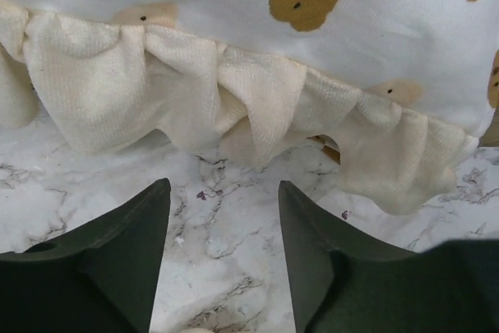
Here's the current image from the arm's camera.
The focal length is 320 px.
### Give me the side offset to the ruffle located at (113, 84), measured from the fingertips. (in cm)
left 5.8

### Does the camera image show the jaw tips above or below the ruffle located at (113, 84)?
below

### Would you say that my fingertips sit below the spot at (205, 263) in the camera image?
no

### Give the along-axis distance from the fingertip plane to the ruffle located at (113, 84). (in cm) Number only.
5.0

